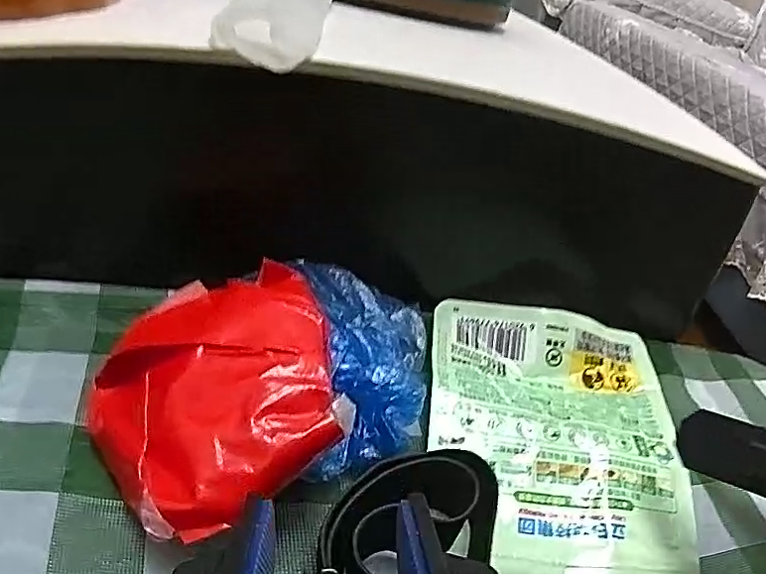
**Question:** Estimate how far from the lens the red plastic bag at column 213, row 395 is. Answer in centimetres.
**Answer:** 15.0 centimetres

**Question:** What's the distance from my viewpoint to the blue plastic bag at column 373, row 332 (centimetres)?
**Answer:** 19.8 centimetres

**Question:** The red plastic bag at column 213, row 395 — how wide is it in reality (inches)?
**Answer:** 2.8 inches

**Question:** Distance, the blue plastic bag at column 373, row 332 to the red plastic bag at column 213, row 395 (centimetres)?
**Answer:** 6.6 centimetres

